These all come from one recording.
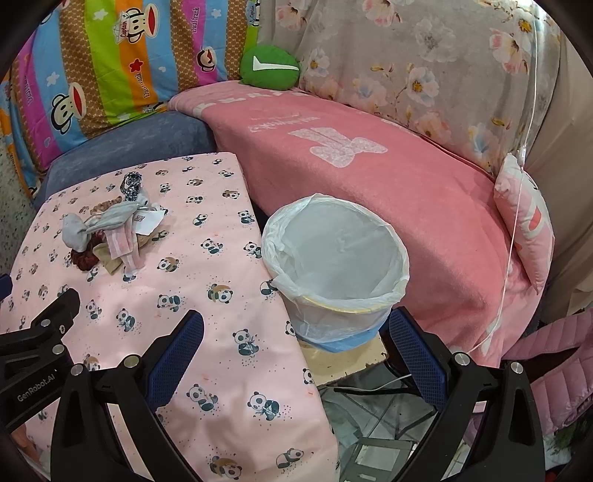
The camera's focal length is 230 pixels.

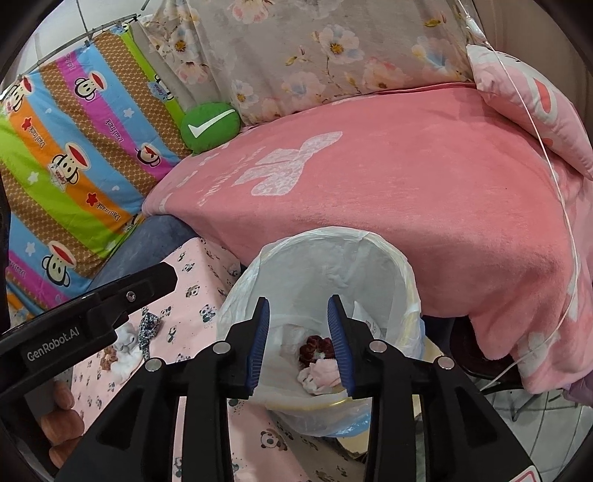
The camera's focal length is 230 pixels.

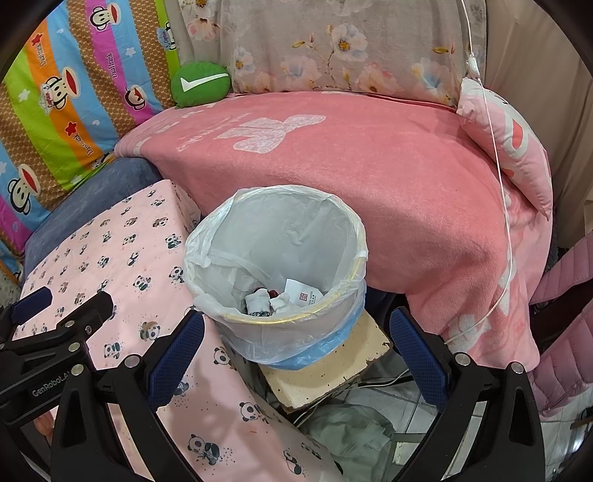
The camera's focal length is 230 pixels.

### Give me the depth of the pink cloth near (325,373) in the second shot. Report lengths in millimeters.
356 millimetres.

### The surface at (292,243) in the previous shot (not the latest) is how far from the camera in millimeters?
345 millimetres.

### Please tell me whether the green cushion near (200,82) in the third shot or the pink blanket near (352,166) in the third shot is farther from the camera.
The green cushion.

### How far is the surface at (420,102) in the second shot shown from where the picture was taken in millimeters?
482 millimetres.

